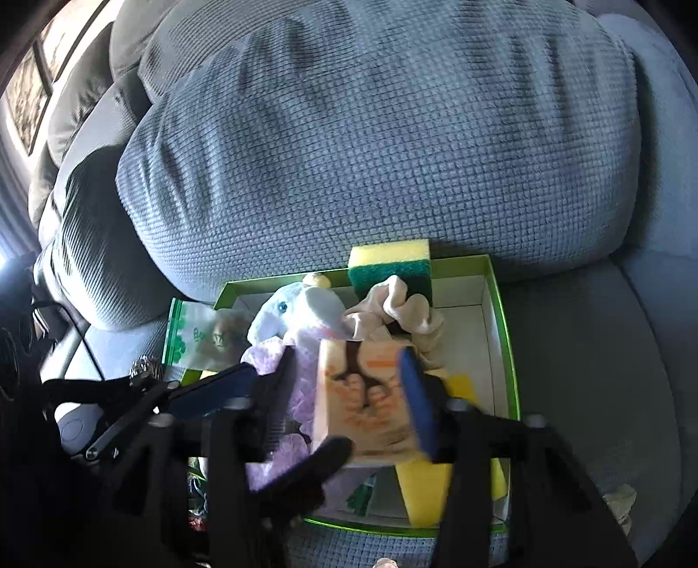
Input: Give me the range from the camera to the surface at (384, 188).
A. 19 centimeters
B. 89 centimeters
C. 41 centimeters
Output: A. 19 centimeters
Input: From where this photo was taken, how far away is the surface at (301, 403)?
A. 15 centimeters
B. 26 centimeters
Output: A. 15 centimeters
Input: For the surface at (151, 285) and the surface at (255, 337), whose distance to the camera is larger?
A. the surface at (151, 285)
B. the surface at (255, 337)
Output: A. the surface at (151, 285)
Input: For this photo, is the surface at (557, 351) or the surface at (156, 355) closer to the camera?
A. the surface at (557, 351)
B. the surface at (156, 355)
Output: A. the surface at (557, 351)
